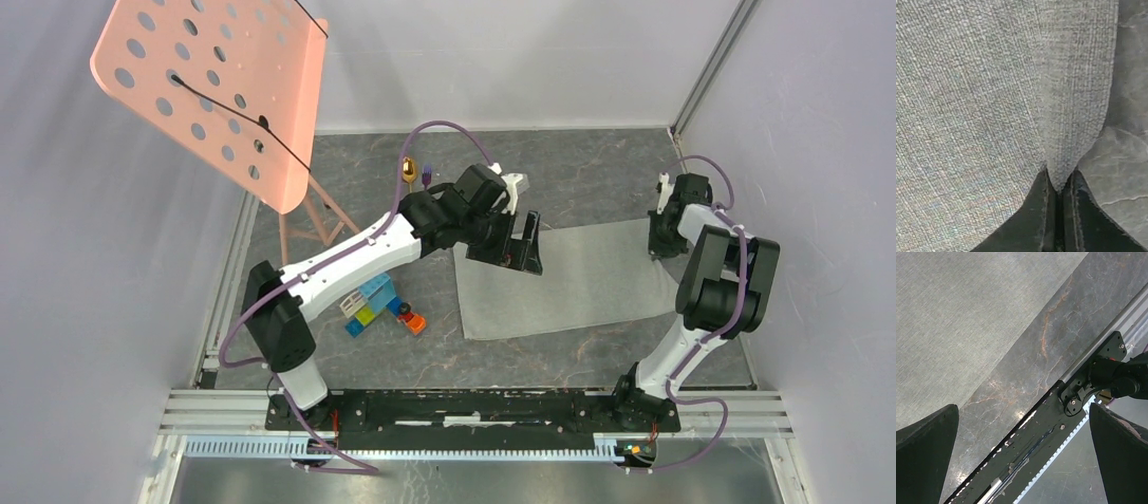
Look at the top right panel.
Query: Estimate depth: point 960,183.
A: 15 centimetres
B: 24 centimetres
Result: A
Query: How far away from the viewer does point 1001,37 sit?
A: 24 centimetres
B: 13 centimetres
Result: B
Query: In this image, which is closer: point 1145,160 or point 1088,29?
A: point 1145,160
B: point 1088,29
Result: B
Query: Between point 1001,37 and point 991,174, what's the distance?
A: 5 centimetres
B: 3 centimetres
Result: A
